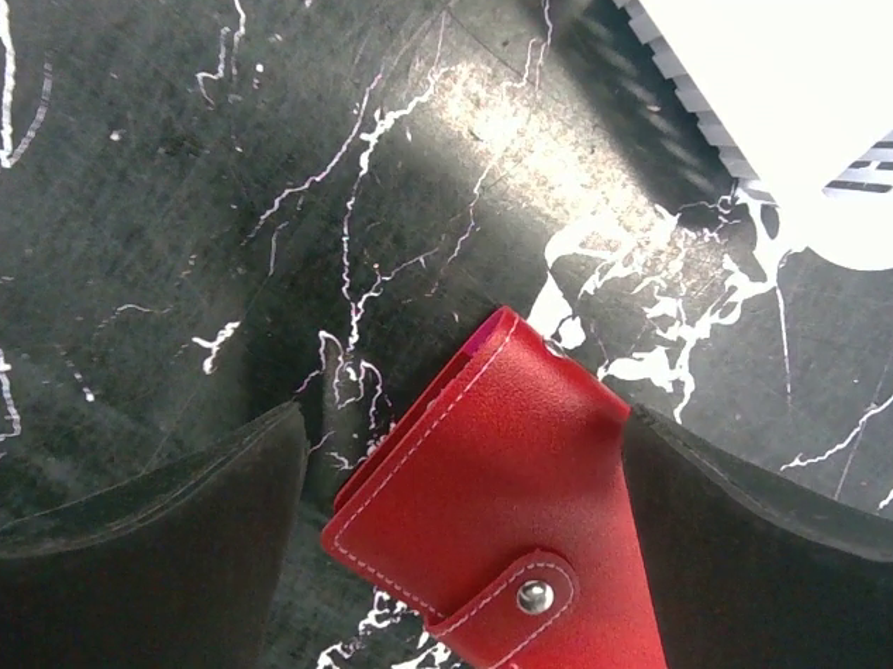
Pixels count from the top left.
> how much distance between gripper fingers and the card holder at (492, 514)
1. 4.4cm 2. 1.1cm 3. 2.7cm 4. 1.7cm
3.
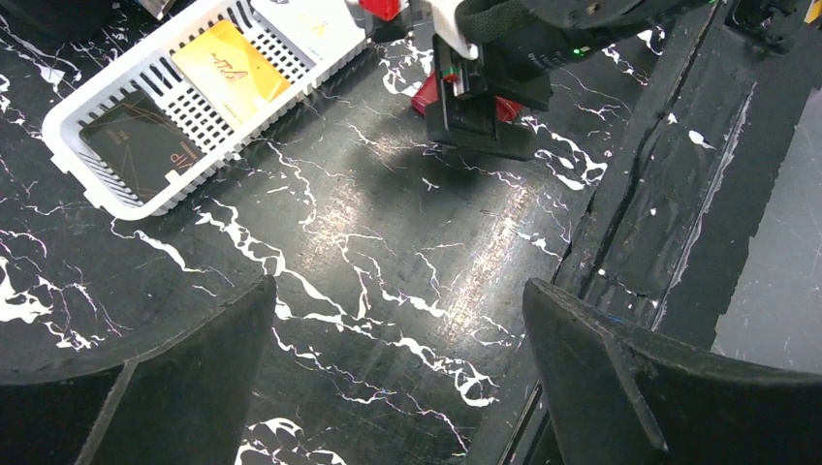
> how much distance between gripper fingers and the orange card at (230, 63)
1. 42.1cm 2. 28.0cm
2.
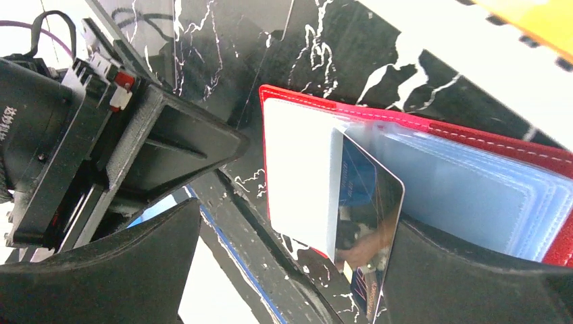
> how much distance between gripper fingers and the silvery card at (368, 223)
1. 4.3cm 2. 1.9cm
1.
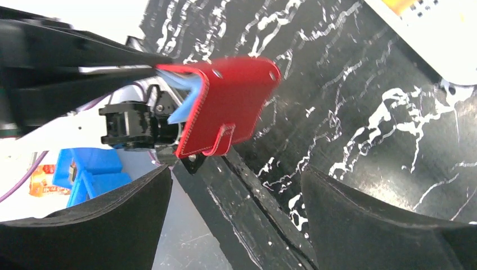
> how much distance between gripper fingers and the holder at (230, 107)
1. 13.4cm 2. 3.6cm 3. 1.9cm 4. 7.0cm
4.
